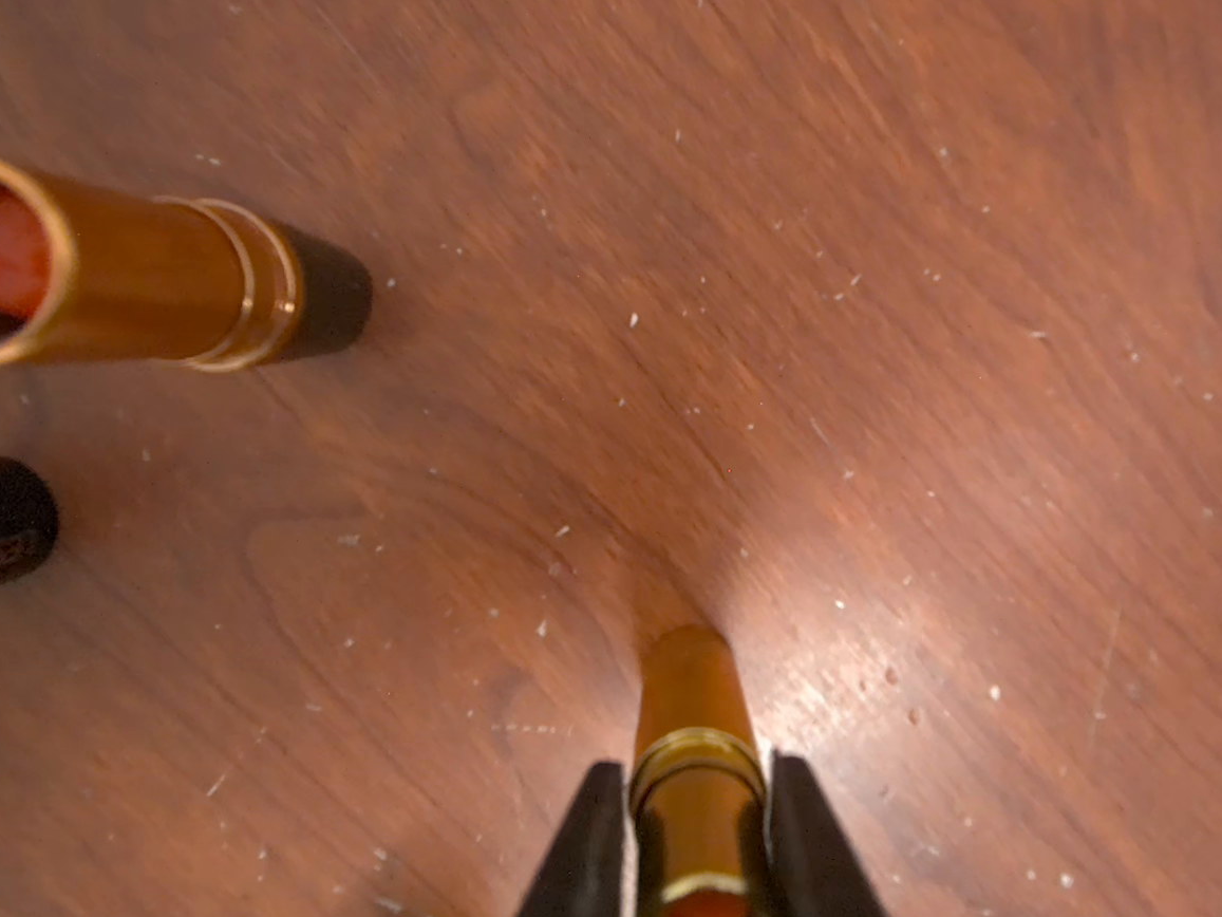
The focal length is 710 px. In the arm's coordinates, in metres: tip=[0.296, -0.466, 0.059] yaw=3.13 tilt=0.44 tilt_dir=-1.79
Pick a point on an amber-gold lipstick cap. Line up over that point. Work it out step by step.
Amber-gold lipstick cap: pixel (12, 263)
Spot straight below the gripper: (704, 784)
Error right in the picture ~ -0.068 m
Error up in the picture ~ 0.062 m
Picture right, in the arm's axes = (cos(yaw), sin(yaw)) = (cos(3.13), sin(3.13)) = (-1.000, 0.012)
Picture up, in the arm's axes = (-sin(yaw), cos(yaw)) = (-0.012, -1.000)
Move = error right * picture right + error up * picture up = -0.068 * (-1.000, 0.012) + 0.062 * (-0.012, -1.000) = (0.067, -0.063) m
Target = tip + move = (0.296, -0.466) + (0.067, -0.063) = (0.363, -0.529) m
Length of the move = sqrt(0.067**2 + (-0.063)**2) = 0.092 m
Lined up to begin with (within 0.02 m)? 0.092 >= 0.02, so no
